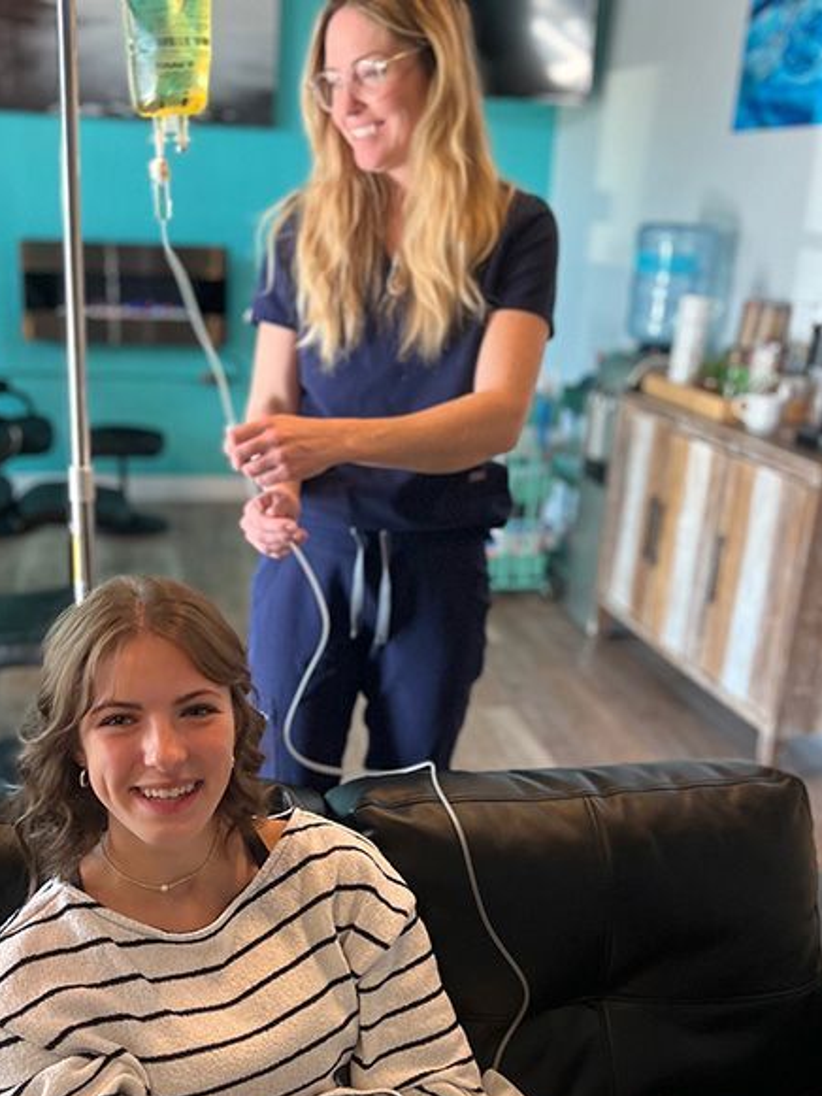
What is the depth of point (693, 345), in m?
3.43
